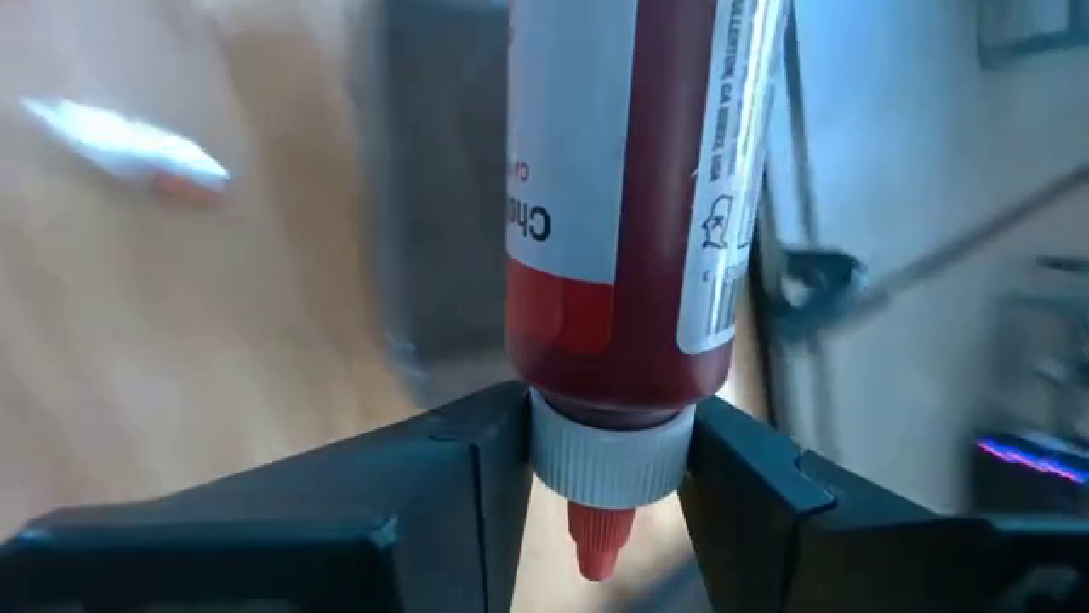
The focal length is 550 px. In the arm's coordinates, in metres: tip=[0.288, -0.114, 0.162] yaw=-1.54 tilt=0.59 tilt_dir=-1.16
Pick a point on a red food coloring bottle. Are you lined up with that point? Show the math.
Red food coloring bottle: at (621, 205)
Where the gripper would land: (375, 297)
Offset right in the image: about -0.020 m (measured parallel to the ground, though from here the point appears right of the landing spot)
Offset up in the image: about 0.037 m
Image right, in the arm's axes = (cos(yaw), sin(yaw)) = (cos(-1.54), sin(-1.54)) = (0.031, -1.000)
Image up, in the arm's axes = (-sin(yaw), cos(yaw)) = (1.000, 0.031)
Move = offset right * image right + offset up * image up = -0.020 * (0.031, -1.000) + 0.037 * (1.000, 0.031) = (0.036, 0.021) m
Target = tip + move = (0.288, -0.114) + (0.036, 0.021) = (0.324, -0.093) m
Distance to move = sqrt(0.036^2 + 0.021^2) = 0.042 m
Lined up (within 0.02 m)? 0.042 >= 0.02, so no
